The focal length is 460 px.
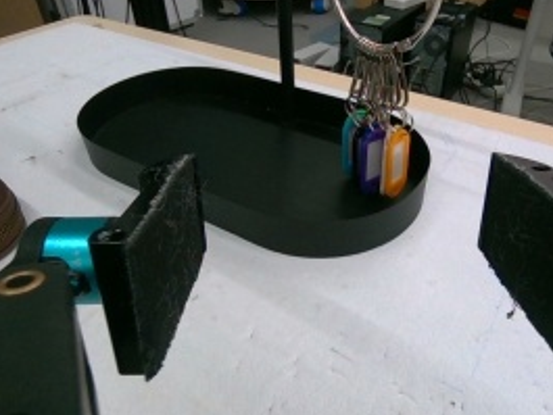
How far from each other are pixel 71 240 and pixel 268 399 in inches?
6.07

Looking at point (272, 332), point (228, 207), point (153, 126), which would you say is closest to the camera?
point (272, 332)

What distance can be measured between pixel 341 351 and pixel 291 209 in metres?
0.116

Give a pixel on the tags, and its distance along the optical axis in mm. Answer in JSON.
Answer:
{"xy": [372, 157], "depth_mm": 302}

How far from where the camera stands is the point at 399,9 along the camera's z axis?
1629 millimetres

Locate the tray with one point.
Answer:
[209,184]

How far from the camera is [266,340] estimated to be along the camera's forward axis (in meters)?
0.236

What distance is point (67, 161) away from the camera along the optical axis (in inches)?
15.08

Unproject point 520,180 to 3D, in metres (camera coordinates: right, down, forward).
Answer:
(0.052, -0.006, 0.093)

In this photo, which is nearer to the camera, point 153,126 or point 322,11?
point 153,126

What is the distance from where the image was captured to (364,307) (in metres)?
0.248

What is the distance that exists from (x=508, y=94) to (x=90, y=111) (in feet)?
5.450

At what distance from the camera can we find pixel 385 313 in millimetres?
244

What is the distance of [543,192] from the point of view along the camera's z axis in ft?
0.278

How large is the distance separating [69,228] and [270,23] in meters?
2.760

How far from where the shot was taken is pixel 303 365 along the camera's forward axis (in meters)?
0.223

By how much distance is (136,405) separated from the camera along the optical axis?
213 mm

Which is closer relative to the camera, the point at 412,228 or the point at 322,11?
the point at 412,228

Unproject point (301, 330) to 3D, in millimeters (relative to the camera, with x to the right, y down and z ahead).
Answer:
(14, 65, 239)
